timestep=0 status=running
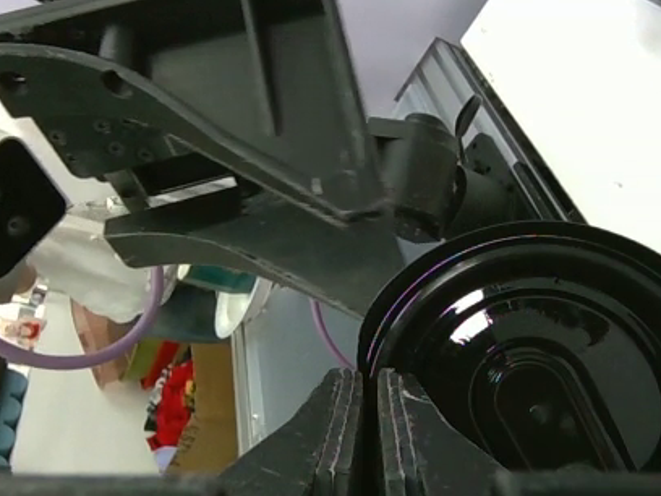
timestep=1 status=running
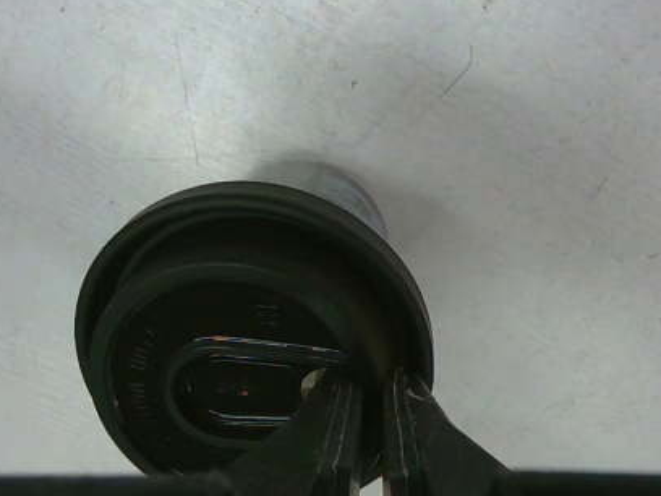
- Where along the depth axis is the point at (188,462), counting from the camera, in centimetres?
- 16.0 centimeters
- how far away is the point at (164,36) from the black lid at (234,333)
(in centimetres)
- 13.6 centimeters
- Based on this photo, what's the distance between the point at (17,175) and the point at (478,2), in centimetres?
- 18.6 centimeters
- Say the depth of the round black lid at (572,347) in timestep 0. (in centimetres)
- 14.7 centimeters
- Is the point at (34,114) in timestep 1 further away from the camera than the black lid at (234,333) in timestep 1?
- Yes
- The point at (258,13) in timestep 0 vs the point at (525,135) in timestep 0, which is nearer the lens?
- The point at (258,13) in timestep 0
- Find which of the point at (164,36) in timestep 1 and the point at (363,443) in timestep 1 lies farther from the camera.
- The point at (164,36) in timestep 1
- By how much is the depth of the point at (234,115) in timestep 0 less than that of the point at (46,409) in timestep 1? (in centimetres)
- 13.0 centimeters
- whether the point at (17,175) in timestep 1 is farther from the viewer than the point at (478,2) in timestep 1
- Yes
